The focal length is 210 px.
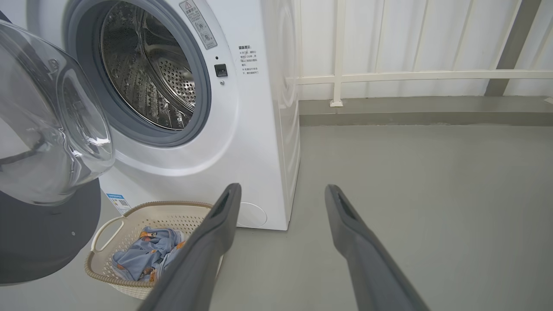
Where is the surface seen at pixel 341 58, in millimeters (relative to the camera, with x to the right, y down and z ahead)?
(340, -487, 1080)

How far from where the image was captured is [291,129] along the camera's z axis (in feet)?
2.075

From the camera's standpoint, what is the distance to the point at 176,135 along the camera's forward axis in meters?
0.506

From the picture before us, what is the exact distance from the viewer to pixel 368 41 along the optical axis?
3.593 ft

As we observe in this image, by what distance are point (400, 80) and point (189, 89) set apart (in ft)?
3.730

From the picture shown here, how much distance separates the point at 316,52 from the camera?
3.718 ft

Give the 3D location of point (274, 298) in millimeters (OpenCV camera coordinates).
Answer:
(1, 321, 470)

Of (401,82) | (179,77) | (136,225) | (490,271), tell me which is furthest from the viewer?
(401,82)

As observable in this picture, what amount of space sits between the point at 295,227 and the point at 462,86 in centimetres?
127.3

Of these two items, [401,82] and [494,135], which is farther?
[401,82]

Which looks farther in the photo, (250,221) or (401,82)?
(401,82)

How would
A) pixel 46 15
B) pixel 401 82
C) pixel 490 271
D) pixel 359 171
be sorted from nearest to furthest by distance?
1. pixel 46 15
2. pixel 490 271
3. pixel 359 171
4. pixel 401 82

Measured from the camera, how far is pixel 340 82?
3.752 ft

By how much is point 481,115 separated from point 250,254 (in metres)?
1.243

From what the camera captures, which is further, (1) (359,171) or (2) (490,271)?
(1) (359,171)

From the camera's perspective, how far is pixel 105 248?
19.56 inches

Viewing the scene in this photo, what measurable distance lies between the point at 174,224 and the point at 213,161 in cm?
25.2

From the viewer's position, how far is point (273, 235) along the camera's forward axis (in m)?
0.614

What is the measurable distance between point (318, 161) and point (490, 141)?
2.477 feet

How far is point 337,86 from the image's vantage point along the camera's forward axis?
115.8 centimetres

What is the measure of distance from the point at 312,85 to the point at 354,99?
0.938 feet

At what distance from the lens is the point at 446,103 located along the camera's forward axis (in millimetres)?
1107

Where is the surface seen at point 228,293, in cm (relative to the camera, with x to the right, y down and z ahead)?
(-10.7, 32.3, 49.0)
